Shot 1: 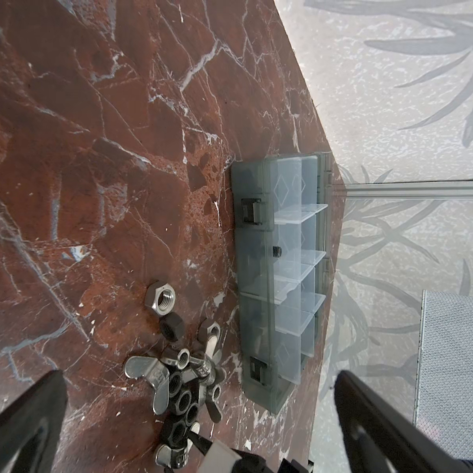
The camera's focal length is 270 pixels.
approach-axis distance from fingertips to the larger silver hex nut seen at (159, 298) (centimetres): 12.1
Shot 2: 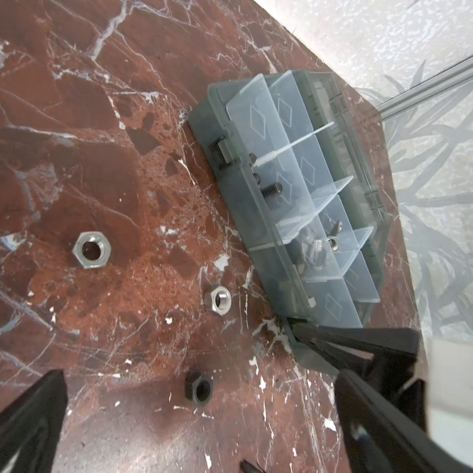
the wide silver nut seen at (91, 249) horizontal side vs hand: left
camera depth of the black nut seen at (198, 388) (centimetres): 22.3
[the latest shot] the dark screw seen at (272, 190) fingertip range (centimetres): 22.9
